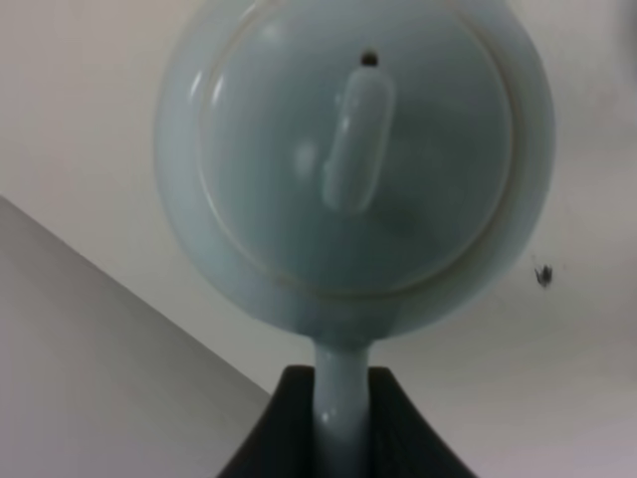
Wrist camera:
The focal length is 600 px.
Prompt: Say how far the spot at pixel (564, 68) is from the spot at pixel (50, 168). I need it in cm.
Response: That's roughly 34 centimetres.

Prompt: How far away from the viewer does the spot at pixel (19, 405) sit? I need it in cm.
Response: 41 centimetres from the camera.

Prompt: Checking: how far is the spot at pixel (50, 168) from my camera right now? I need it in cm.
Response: It's about 42 centimetres away.

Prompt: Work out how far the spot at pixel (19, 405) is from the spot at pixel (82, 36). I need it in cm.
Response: roughly 24 centimetres

